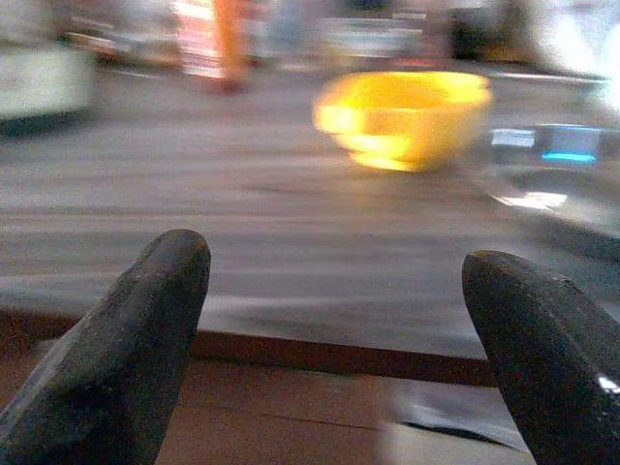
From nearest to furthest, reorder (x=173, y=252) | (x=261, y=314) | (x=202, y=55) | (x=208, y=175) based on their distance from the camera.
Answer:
(x=173, y=252) → (x=261, y=314) → (x=208, y=175) → (x=202, y=55)

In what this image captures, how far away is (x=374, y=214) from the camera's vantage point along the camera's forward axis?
0.24 meters

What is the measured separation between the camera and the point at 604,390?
0.06 meters

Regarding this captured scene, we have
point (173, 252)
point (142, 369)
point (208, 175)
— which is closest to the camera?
point (142, 369)

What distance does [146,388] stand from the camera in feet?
0.21

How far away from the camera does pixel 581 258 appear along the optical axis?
0.20 meters

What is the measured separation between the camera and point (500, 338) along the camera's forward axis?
83 millimetres

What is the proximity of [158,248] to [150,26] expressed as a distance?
60.0cm

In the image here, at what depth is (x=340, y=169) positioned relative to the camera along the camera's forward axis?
28.4cm

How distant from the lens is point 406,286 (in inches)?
7.42

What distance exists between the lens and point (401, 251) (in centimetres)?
20.9

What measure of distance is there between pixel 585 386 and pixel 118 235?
0.22 meters

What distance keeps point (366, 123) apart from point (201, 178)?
0.12 metres

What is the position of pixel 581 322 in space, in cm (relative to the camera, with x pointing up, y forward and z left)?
(-1.5, 6.6, -4.6)

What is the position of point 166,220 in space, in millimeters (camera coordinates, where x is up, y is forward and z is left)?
(7, 230, 86)

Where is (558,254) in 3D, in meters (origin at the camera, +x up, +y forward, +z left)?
(-0.012, 0.204, -0.129)

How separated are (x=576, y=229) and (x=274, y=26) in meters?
0.49

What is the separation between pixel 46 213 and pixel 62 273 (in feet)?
0.21

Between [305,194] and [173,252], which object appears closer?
[173,252]

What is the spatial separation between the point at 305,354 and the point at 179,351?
113mm

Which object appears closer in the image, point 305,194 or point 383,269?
point 383,269

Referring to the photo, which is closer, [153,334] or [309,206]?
[153,334]

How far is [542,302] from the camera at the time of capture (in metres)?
0.07
